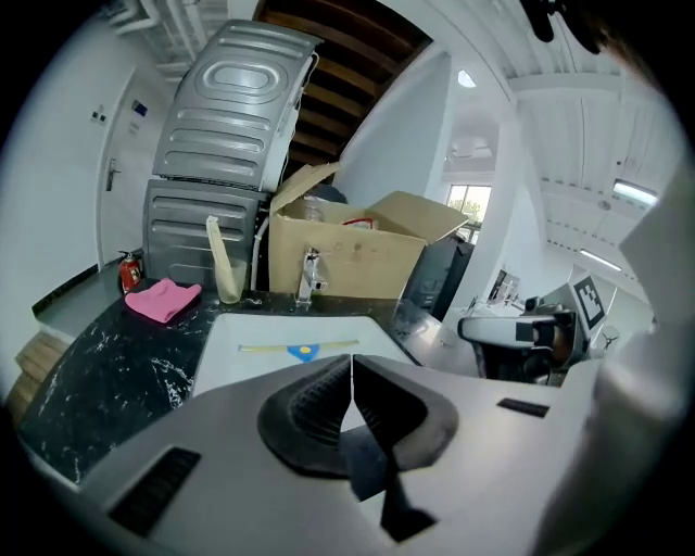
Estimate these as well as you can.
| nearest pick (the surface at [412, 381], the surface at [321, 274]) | surface at [412, 381] |
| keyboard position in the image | No keyboard in this image |
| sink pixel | [228, 349] |
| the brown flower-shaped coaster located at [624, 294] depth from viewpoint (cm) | Brown flower-shaped coaster not found |
